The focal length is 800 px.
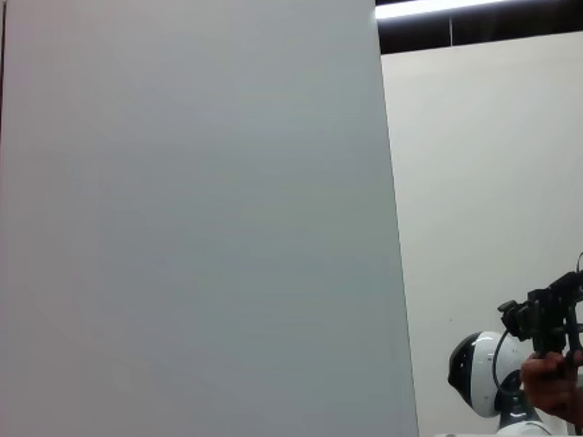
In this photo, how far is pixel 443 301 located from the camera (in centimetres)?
270.4

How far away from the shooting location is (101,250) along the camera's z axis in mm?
785

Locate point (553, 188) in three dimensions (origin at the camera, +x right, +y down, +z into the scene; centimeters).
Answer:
(91.6, -10.7, 280.6)

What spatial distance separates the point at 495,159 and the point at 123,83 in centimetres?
221.5

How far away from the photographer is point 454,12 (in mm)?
3995

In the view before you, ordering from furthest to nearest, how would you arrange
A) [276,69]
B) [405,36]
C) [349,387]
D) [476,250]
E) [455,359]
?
[405,36] > [476,250] > [455,359] > [276,69] > [349,387]

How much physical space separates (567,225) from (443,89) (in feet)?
2.196

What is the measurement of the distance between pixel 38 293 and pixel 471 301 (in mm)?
2109

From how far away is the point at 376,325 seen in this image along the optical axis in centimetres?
74.3

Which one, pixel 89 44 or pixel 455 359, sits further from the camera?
pixel 455 359

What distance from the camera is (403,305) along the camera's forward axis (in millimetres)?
750

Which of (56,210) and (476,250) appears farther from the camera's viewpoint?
(476,250)

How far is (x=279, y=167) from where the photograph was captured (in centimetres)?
79.5

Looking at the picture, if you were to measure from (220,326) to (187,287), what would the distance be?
0.050 metres

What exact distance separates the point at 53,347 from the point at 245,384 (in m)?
0.184

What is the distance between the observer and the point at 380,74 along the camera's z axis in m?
0.819

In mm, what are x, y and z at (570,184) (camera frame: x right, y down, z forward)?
(976, -120, 2806)

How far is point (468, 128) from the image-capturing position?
290.6 cm

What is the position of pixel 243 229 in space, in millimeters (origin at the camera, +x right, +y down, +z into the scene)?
(-46, 10, 780)

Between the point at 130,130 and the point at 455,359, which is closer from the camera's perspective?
the point at 130,130

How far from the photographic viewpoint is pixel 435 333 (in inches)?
105.40

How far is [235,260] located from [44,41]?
0.314 m

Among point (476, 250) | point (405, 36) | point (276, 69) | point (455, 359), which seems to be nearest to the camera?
point (276, 69)
